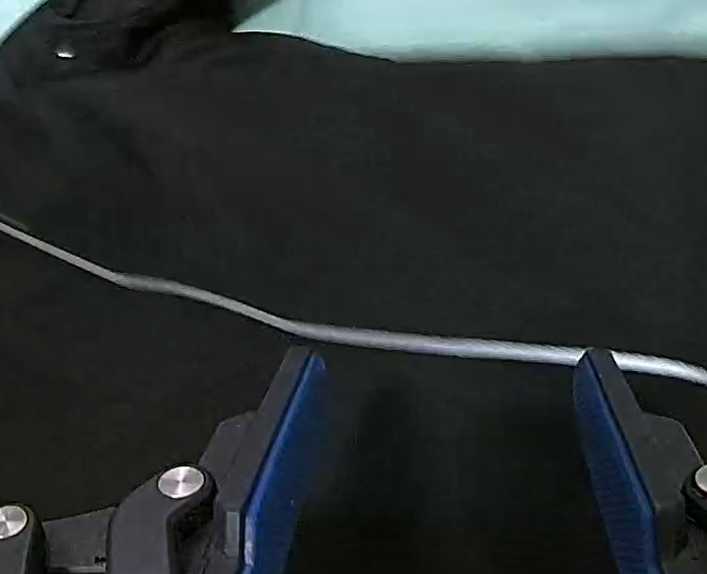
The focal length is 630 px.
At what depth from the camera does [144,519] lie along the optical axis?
0.076 meters

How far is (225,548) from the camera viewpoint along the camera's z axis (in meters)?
0.075

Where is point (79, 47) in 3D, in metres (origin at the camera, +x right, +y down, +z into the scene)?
(-0.195, -0.155, 0.379)

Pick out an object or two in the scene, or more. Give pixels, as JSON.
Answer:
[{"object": "jacket", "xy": [356, 198]}]

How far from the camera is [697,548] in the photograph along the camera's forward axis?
66 millimetres

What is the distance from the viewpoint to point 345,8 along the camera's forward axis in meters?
0.355

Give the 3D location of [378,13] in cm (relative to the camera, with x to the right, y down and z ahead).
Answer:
(1.2, -16.0, 34.3)

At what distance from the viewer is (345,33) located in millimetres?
343

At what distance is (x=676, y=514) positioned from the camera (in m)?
0.070

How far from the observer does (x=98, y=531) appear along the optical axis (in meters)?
0.080

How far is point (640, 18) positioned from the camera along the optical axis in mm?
285
